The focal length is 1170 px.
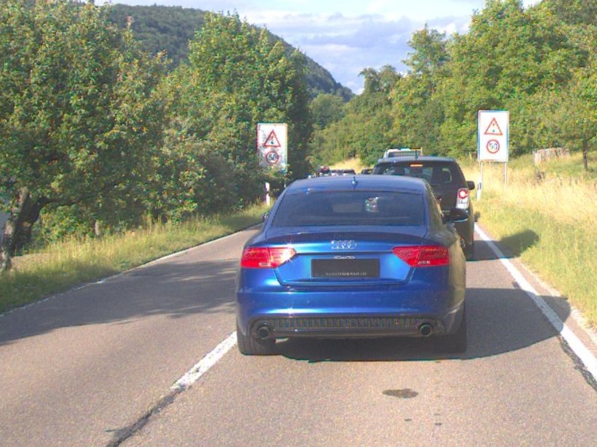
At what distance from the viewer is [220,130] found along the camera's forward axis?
48994 mm

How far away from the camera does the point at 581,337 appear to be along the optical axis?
1014 centimetres

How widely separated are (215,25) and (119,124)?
31166 millimetres

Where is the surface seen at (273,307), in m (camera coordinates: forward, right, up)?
(8.58, -0.17, -0.57)

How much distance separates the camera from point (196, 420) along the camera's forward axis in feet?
24.0

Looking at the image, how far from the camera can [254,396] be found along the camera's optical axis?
26.0 ft

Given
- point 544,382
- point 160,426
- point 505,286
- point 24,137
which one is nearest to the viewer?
point 160,426

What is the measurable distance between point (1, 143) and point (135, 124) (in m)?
2.79

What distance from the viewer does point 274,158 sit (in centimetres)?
5176

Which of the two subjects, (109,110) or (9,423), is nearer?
(9,423)

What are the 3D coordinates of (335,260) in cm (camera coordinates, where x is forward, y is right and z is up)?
(858, 27, -26)

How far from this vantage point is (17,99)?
2614 cm

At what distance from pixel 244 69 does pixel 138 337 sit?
153 feet

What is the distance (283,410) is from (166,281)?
918 centimetres

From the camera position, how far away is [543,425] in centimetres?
684

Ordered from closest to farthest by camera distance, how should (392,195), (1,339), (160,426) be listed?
(160,426), (392,195), (1,339)

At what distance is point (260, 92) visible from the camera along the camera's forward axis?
5665 centimetres

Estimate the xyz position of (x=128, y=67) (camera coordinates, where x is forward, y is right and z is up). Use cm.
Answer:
(2678, -377, 333)

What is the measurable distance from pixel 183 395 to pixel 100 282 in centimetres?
969

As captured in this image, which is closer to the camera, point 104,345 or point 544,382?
point 544,382

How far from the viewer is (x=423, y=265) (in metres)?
8.66

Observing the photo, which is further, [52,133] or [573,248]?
[52,133]

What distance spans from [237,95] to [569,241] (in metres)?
36.9
